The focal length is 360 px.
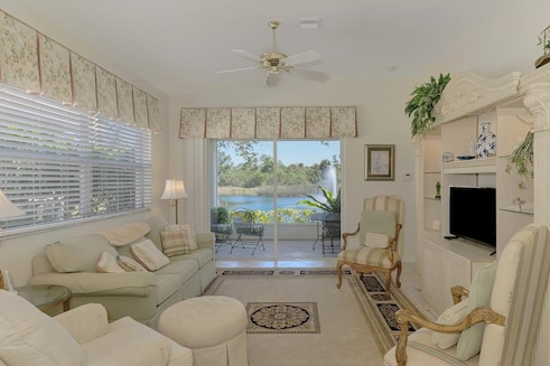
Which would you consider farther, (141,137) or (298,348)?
(141,137)

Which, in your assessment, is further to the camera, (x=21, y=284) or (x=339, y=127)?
(x=339, y=127)

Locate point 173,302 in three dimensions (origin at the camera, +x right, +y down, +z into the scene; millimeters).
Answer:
(-994, 1182, 3572)

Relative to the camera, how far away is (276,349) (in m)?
3.00

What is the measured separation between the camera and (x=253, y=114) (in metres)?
6.11

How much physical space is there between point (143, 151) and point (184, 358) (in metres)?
4.12

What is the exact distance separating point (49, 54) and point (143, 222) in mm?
2166

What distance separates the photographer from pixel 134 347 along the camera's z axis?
1883mm

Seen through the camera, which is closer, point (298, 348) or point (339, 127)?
point (298, 348)

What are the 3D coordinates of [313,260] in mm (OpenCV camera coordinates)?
(674, 1341, 6127)

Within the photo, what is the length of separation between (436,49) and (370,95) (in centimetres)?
154

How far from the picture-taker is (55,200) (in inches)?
143

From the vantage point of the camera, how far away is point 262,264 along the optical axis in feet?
19.7

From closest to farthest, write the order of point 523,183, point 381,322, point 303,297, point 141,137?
point 523,183 → point 381,322 → point 303,297 → point 141,137

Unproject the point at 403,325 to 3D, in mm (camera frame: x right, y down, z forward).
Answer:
(714, 785, 1918)

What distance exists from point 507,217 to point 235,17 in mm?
3120

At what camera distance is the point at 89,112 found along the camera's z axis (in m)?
4.14

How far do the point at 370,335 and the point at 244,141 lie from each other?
4017 mm

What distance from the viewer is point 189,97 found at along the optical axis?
632 cm

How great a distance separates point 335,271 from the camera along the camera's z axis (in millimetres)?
5437

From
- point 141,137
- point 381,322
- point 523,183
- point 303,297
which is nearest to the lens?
point 523,183

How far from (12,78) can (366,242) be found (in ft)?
14.3

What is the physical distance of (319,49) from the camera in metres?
4.55
